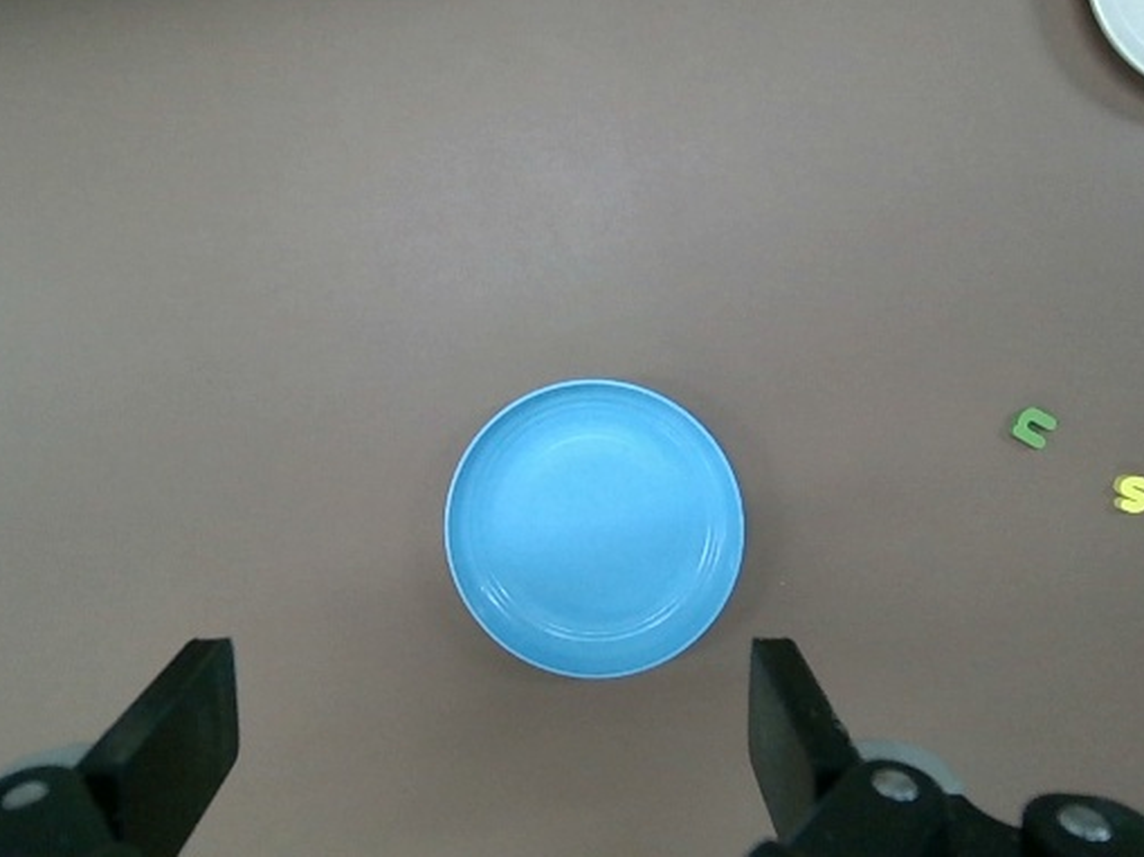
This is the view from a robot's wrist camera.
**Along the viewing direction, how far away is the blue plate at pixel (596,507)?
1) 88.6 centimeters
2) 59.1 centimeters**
2

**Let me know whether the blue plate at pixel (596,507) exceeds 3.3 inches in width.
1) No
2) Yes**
2

